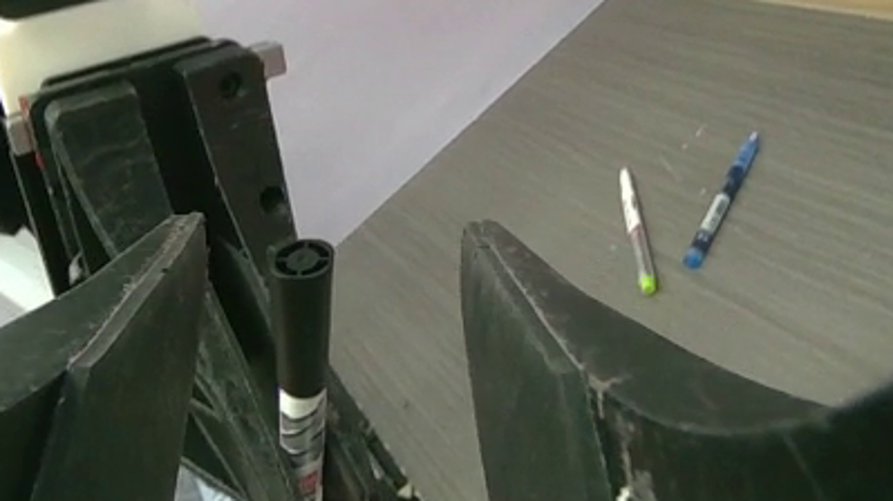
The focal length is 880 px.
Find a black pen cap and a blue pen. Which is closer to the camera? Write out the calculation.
Black pen cap: at (303, 265), depth ≈ 16.0 cm
Blue pen: at (721, 204), depth ≈ 58.9 cm
Compare the depths: 16.0 < 58.9
Closer to the camera: black pen cap
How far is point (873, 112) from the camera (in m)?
0.57
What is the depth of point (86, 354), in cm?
8.6
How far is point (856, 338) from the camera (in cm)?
47.0
